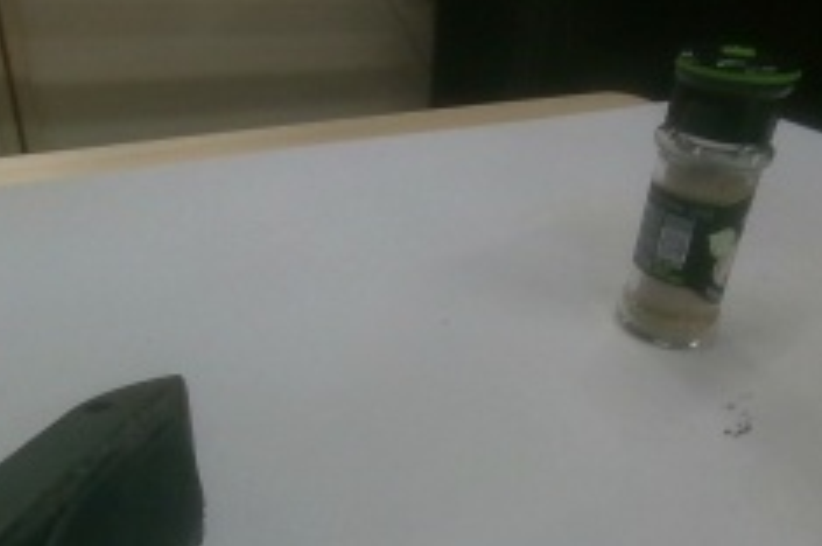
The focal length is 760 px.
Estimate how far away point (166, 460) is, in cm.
8.3
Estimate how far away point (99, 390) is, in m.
0.239
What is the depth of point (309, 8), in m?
1.654
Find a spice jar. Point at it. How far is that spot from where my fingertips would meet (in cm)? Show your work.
Where the fingertips would meet: pixel (533, 407), depth ~ 11.4 cm
Spice jar: pixel (711, 138), depth ~ 26.2 cm
Ahead = object depth - fingertip depth = 26.2 - 11.4 = 14.8 cm
Right of the fingertips ~ 7.4 cm
Down from the fingertips ~ -8.3 cm
Distance = sqrt(ahead**2 + right**2 + down**2) = sqrt(14.8**2 + 7.4**2 + (-8.3)**2) = 18.5 cm
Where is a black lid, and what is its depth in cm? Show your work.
Pixel: (732, 85)
Opposite edges: (676, 84), (779, 102)
Span in the image = sqrt((779 - 676)**2 + (102 - 84)**2) = 105 px
True span ~ 3.5 cm
Depth = focal length * true span / span in the image = 760 * 3.5 / 105 = 25.3 cm
